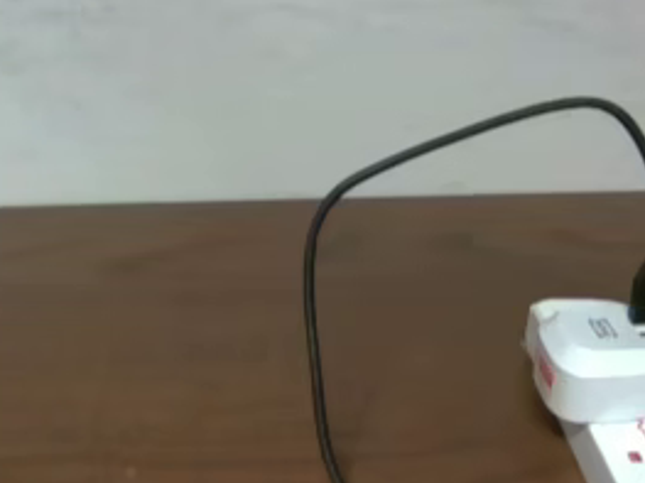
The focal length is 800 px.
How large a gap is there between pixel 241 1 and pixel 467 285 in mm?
251

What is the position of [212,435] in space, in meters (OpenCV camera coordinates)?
(-0.052, 0.091, 0.368)

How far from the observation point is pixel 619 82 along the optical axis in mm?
588

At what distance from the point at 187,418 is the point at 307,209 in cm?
25.2

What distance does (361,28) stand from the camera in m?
0.57

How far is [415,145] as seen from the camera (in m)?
0.61

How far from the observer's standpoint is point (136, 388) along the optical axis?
0.40 metres

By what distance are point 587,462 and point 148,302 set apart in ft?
0.90

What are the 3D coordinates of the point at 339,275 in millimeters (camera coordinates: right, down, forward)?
(11, 23, 506)

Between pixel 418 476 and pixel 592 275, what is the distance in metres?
0.22

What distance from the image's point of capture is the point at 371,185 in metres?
0.62

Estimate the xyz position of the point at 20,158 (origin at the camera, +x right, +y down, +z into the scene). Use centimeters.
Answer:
(-22.9, -6.2, 60.7)

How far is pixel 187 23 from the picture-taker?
568 millimetres

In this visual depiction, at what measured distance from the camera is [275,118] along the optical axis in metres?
0.60

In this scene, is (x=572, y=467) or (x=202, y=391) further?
(x=202, y=391)

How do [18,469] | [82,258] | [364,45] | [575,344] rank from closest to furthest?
[575,344]
[18,469]
[82,258]
[364,45]

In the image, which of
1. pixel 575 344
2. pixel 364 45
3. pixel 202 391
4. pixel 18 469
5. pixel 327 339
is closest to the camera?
pixel 575 344

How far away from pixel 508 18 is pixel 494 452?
335 mm

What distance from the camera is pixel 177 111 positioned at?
0.59m

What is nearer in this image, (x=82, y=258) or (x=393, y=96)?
(x=82, y=258)

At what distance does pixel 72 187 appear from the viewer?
618mm

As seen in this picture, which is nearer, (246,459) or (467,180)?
(246,459)

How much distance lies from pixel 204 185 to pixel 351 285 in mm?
178
